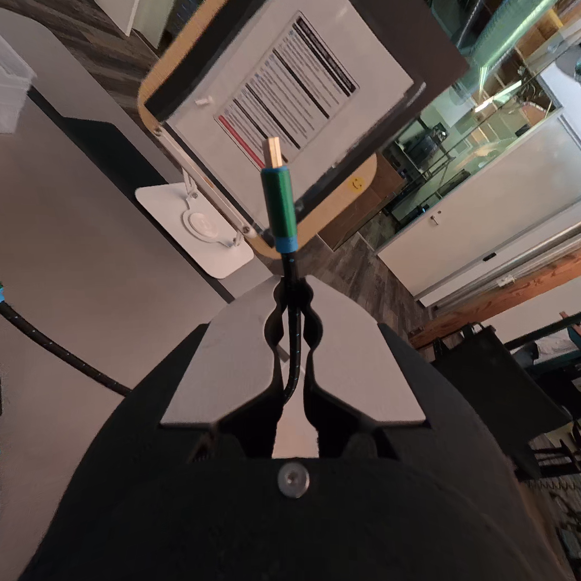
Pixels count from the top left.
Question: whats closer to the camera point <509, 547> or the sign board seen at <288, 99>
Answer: Point <509, 547>

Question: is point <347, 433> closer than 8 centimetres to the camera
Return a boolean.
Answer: True

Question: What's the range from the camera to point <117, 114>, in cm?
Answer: 59.2 centimetres

